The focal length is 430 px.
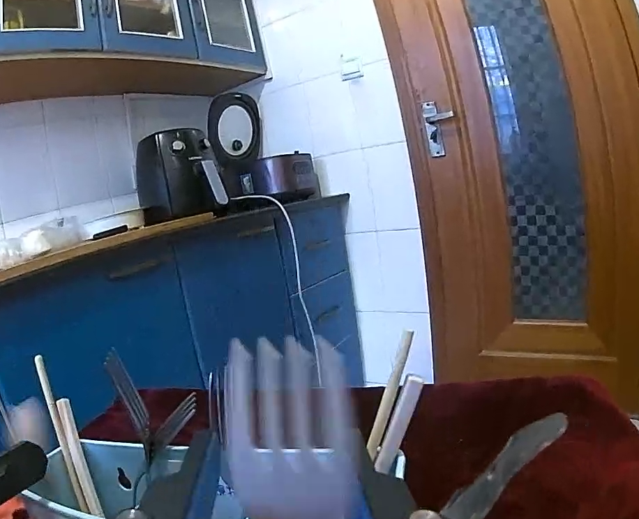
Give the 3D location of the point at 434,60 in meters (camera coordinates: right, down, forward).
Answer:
(0.377, -0.648, 1.238)

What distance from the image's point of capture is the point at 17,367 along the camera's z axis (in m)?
0.585

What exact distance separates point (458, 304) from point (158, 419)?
45.13 inches

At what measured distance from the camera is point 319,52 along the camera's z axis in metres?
1.460

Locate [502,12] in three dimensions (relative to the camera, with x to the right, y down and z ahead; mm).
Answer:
(582, -794, 1093)

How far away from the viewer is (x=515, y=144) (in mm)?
1187

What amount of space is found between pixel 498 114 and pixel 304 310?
0.868m

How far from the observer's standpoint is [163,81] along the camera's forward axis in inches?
52.98

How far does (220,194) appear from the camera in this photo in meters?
1.171

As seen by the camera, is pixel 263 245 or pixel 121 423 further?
pixel 263 245

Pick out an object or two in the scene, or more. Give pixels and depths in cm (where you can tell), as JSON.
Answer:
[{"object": "white plastic fork", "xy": [287, 441]}, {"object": "grey metal knife", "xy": [507, 469]}, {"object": "dark red cloth", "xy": [587, 462], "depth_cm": 25.1}]

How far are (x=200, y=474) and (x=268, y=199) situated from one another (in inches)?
46.81

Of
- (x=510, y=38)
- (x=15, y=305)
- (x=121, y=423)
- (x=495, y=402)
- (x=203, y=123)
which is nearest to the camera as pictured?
(x=495, y=402)

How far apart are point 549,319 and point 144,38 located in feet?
4.937

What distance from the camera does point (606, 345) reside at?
3.720 feet

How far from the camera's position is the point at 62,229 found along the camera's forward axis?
986 mm

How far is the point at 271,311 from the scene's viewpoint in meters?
1.188

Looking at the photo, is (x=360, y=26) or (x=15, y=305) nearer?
(x=15, y=305)
